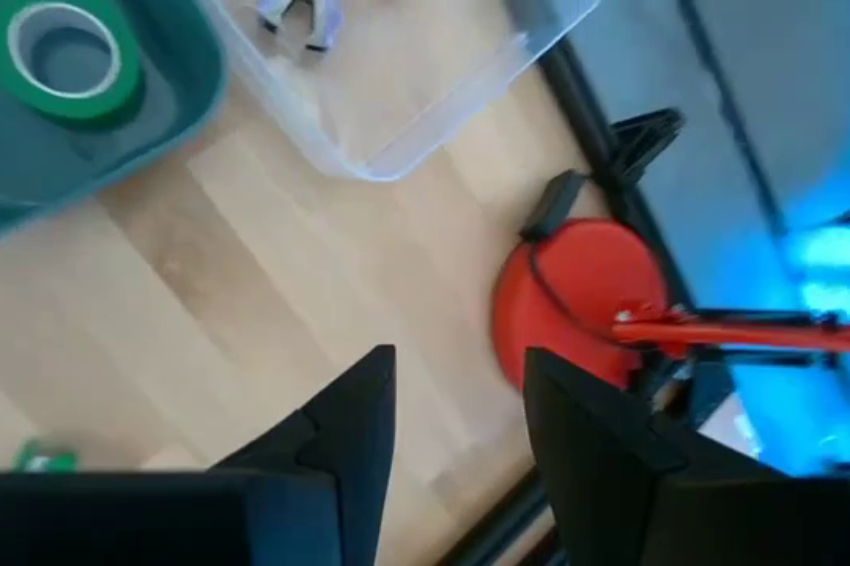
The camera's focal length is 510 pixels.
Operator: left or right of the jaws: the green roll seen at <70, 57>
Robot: Left.
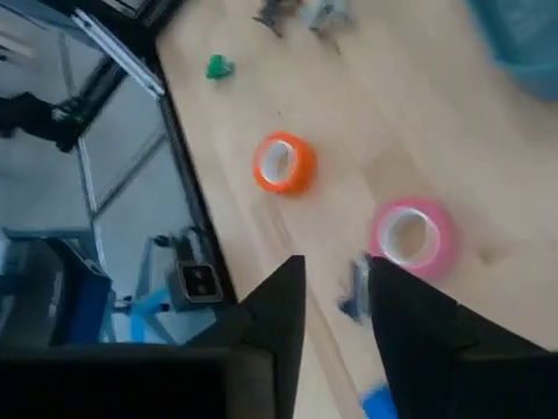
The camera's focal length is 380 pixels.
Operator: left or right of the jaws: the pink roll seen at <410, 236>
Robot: Right.
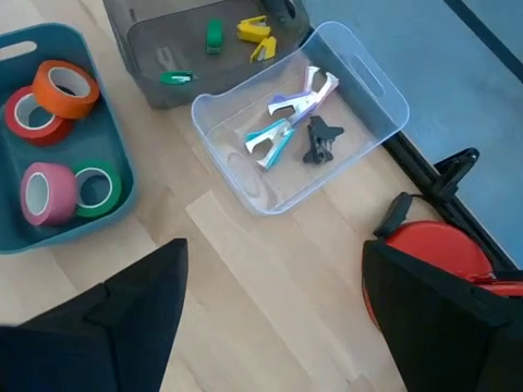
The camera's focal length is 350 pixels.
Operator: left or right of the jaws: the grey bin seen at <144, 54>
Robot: Left.
